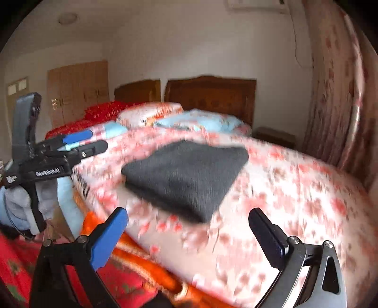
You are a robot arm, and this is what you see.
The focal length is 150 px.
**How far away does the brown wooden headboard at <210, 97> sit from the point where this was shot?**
6.3 ft, roughly.

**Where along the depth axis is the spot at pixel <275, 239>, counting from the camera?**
Roughly 0.2 ft from the viewpoint.

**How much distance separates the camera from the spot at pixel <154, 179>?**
About 0.8 ft from the camera.

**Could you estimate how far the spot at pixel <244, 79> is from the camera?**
It's about 5.1 ft away.

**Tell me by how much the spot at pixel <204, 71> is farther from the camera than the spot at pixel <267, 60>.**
2.0 ft farther.

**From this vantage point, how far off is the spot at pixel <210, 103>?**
Roughly 6.4 ft from the viewpoint.

